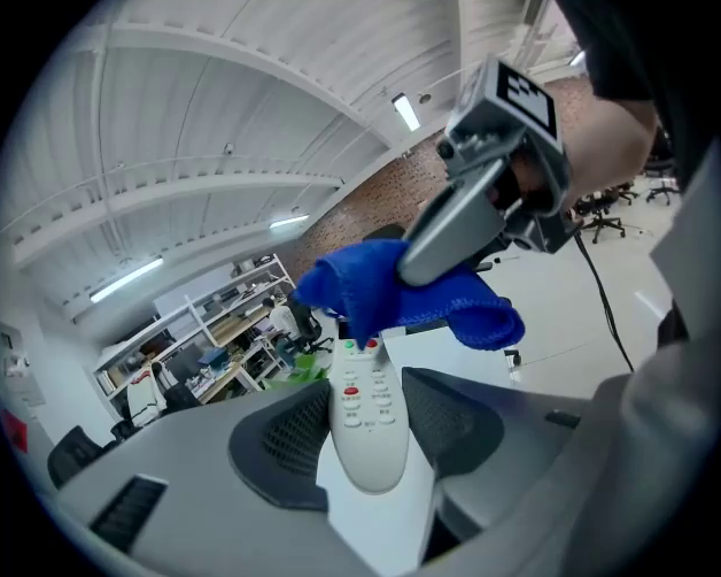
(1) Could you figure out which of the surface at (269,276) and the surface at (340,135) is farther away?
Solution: the surface at (269,276)
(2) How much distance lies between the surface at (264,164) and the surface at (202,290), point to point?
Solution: 3.44 m
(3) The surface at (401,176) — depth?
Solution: 3.46 m
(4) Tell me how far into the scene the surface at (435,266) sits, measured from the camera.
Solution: 0.11 m
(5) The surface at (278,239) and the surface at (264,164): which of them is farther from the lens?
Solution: the surface at (278,239)
